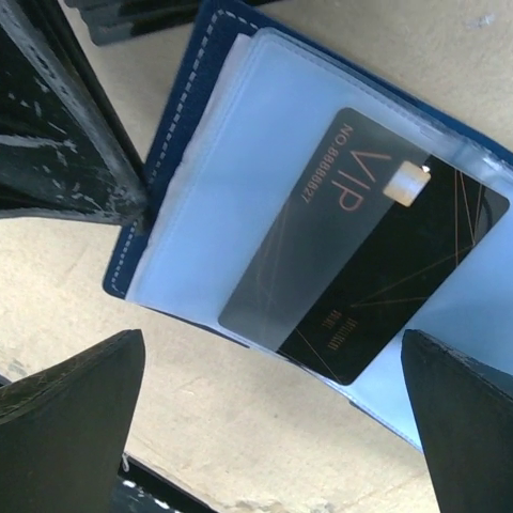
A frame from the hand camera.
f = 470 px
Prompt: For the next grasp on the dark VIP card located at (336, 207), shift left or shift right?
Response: Right.

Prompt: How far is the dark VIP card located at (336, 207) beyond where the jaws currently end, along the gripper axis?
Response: Approx. 0.8 in.

